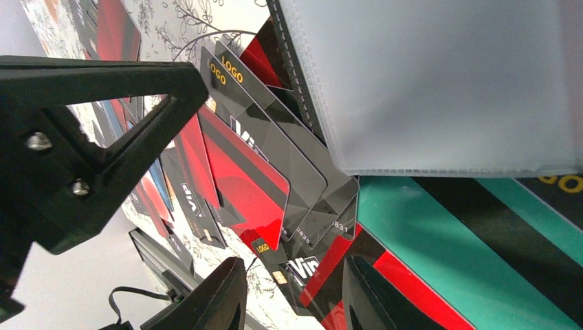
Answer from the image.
If a function returns true when its first argument is nearer the camera, does `check(the red card at (x=240, y=182), the teal card at (x=454, y=234))` return true?
Options: yes | no
Answer: no
If the image is cropped to the columns between its right edge and the red card at (x=240, y=182)'s center, is the teal card at (x=454, y=234)'s center inside the crop?
Options: no | yes
Answer: yes
For a grab at the centre of this view, which way would the grab be too far relative to the teal card at (x=454, y=234), left or right?
Options: right | left
Answer: left
If the rule is 'grab the red card at (x=240, y=182) unless it is closer to the camera than the teal card at (x=454, y=234)', should the red card at (x=240, y=182) be grabbed?
Options: no | yes
Answer: yes
